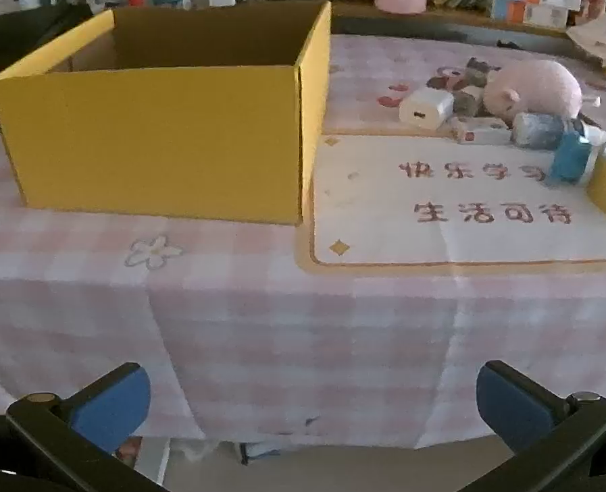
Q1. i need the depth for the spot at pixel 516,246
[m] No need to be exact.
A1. From where the picture was taken, the spot at pixel 516,246 is about 0.34 meters away.

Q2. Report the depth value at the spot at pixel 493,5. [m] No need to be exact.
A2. The camera is separated from the spot at pixel 493,5 by 0.75 meters.

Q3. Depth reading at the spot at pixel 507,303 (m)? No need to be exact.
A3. The distance between the lens and the spot at pixel 507,303 is 0.31 meters.

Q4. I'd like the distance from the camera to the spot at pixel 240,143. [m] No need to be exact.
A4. From where the picture was taken, the spot at pixel 240,143 is about 0.32 meters away.

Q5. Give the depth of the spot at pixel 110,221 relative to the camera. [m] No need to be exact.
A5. Looking through the camera, the spot at pixel 110,221 is about 0.37 meters away.

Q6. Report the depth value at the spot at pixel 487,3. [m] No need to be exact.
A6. The camera depth at the spot at pixel 487,3 is 0.78 meters.

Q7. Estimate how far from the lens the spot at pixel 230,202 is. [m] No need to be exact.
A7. The depth of the spot at pixel 230,202 is 0.36 meters.

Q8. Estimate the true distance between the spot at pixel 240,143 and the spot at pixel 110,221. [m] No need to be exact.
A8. Measured point to point, the spot at pixel 240,143 and the spot at pixel 110,221 are 0.12 meters apart.

